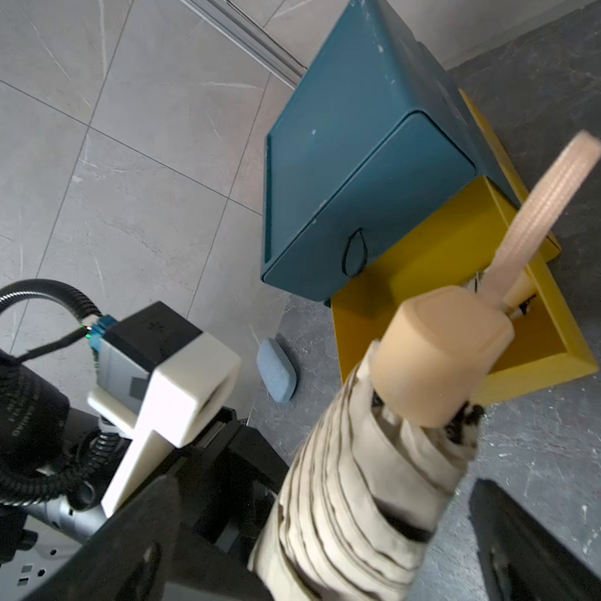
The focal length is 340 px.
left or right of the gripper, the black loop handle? right
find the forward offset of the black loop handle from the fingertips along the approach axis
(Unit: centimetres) 17.7
